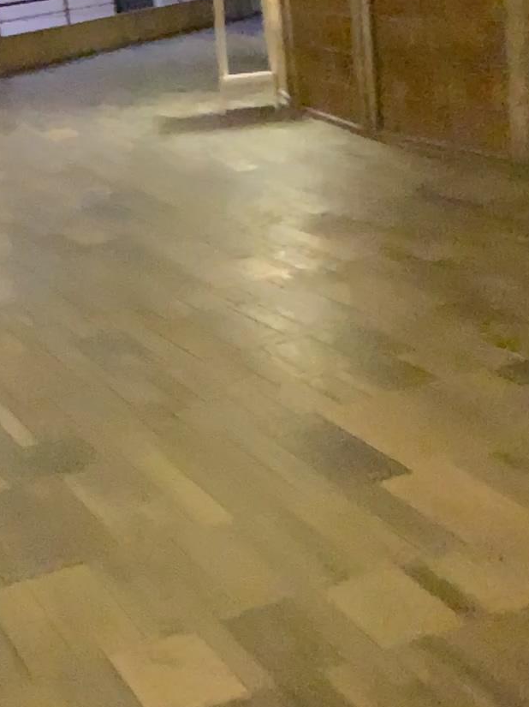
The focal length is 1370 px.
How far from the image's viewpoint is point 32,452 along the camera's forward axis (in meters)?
4.07

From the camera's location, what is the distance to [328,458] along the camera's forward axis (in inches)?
150

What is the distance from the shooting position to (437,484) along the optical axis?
11.7 ft

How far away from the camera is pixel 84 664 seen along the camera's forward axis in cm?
285
